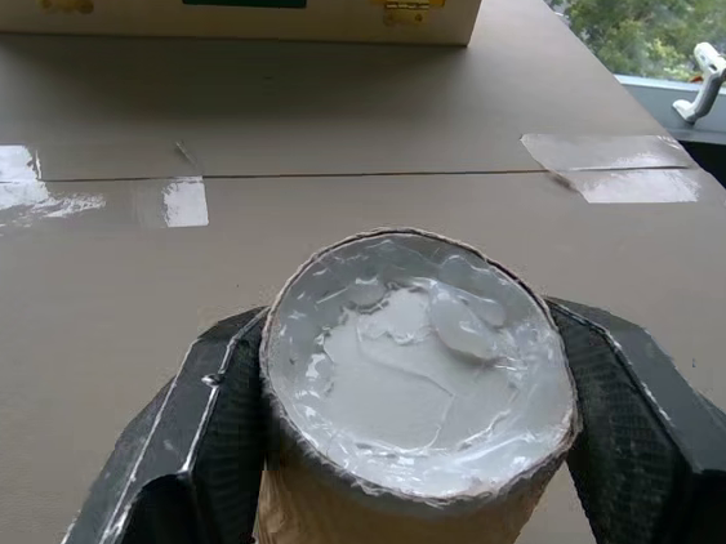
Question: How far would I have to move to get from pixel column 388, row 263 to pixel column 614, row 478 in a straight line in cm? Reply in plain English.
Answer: Taking depth into account, pixel column 388, row 263 and pixel column 614, row 478 are 5.0cm apart.

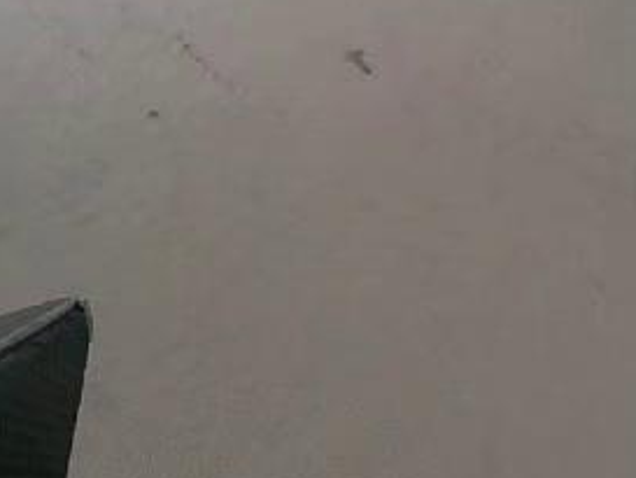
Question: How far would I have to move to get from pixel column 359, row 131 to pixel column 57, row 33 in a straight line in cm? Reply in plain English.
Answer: Taking depth into account, pixel column 359, row 131 and pixel column 57, row 33 are 6.3cm apart.

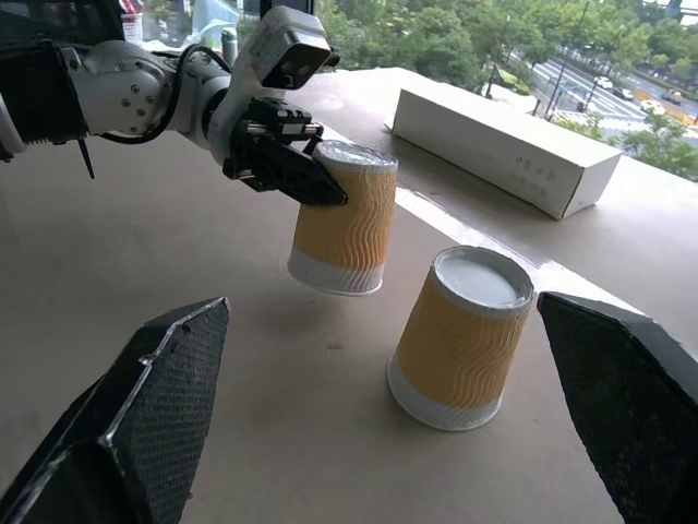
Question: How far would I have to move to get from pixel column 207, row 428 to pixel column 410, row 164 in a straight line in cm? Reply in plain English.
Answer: Taking depth into account, pixel column 207, row 428 and pixel column 410, row 164 are 49.6cm apart.

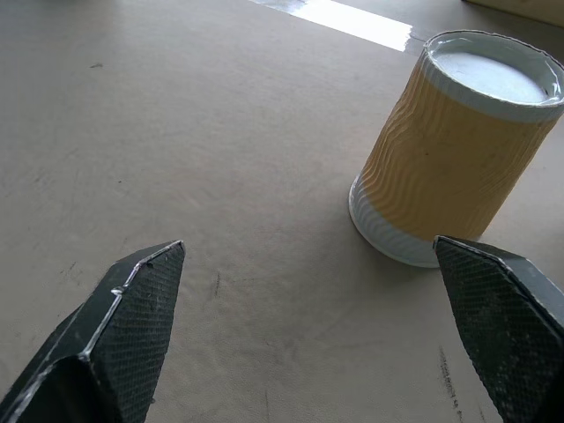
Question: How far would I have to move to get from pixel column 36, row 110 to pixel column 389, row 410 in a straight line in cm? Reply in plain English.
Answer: Taking depth into account, pixel column 36, row 110 and pixel column 389, row 410 are 25.0cm apart.

